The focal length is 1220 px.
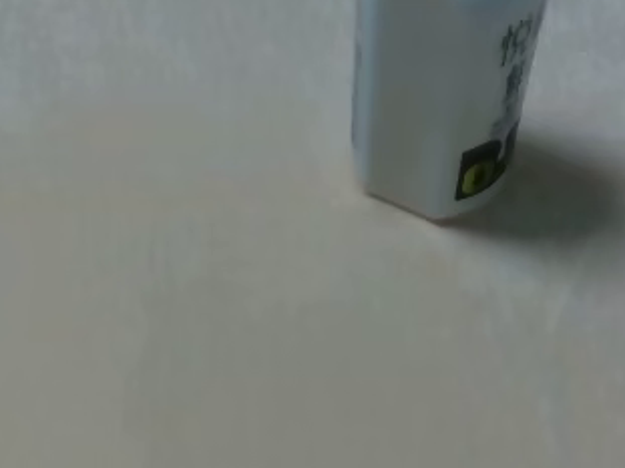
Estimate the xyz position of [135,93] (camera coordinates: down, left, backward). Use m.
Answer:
(-0.054, 0.068, -0.472)

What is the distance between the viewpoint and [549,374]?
398mm

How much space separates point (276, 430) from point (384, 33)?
12.8 centimetres

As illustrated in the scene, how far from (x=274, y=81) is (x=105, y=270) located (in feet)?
0.35

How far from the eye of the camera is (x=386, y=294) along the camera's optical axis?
1.374ft

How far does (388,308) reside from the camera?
16.35 inches

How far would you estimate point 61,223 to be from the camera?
43.3cm

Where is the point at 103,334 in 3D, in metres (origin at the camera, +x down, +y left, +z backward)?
(0.033, 0.069, -0.405)

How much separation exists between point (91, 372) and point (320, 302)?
0.263ft

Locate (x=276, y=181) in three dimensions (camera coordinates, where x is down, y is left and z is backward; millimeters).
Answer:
(-19, 13, -450)

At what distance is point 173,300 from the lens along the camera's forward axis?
0.41 m

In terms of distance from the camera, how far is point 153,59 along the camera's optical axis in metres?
0.48

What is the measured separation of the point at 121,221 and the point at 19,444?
0.09m

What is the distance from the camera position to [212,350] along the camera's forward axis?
403 millimetres

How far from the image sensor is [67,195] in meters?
0.44

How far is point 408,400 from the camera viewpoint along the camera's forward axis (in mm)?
391

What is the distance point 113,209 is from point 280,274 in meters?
0.07

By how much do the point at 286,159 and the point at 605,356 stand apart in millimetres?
138
